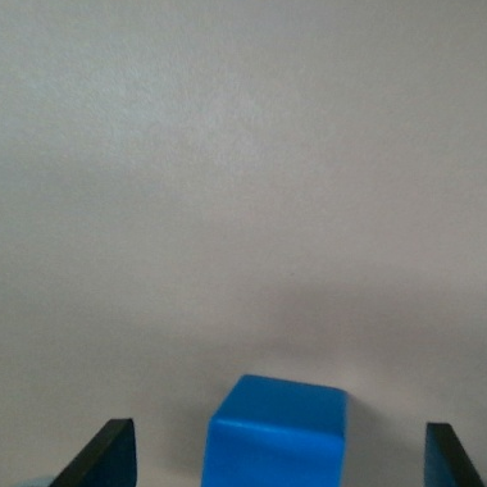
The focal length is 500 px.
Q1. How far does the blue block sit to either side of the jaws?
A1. left 0.2 inches

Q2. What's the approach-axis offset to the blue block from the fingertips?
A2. 0.4 inches

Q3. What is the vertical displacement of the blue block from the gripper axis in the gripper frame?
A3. down 0.5 inches

